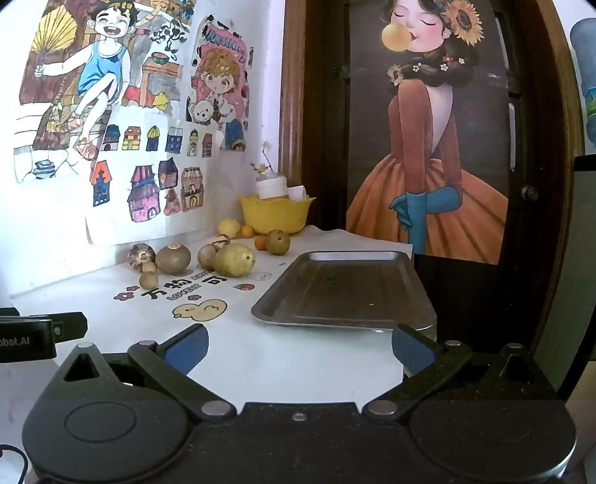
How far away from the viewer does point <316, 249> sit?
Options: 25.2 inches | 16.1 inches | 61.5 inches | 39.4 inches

25.2 inches

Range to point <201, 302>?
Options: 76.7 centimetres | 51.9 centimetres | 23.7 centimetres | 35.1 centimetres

35.1 centimetres

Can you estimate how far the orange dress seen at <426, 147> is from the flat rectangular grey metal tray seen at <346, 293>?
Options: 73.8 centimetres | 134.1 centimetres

73.8 centimetres

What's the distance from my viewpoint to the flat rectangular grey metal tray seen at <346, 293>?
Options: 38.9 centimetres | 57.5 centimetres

38.9 centimetres

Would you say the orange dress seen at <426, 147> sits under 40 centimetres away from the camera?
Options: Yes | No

No

